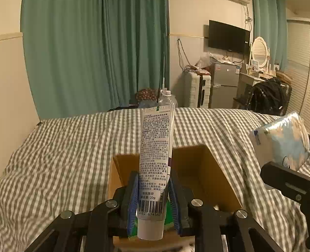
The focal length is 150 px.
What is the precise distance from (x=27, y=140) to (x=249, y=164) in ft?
2.709

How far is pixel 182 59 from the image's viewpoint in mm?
2040

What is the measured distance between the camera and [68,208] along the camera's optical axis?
27.7 cm

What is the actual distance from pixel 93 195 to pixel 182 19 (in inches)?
90.72

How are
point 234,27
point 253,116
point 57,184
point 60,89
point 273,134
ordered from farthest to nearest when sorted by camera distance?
point 234,27, point 60,89, point 253,116, point 57,184, point 273,134

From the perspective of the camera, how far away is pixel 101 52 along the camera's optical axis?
183.0cm

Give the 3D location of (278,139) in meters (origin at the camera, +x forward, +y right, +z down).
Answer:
(0.086, 0.094, 0.008)

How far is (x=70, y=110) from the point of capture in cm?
109.5

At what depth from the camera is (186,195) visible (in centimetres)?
8.6

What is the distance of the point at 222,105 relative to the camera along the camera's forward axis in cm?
194.3

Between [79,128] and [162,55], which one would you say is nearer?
[79,128]

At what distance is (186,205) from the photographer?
3.01 inches

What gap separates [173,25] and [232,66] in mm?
993

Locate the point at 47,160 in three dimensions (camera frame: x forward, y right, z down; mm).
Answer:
(395, -354, 107)

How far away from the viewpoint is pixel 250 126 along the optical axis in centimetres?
53.0

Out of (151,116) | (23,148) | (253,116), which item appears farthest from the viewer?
(253,116)

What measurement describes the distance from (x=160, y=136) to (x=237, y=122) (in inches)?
21.49

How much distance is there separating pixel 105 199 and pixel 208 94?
6.026 ft

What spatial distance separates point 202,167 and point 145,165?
10.84 inches

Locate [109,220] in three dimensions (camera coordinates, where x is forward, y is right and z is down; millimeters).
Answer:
(65, -24, 49)

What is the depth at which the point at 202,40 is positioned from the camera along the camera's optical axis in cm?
188.2

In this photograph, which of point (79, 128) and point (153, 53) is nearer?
point (79, 128)

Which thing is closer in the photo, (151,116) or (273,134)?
(273,134)
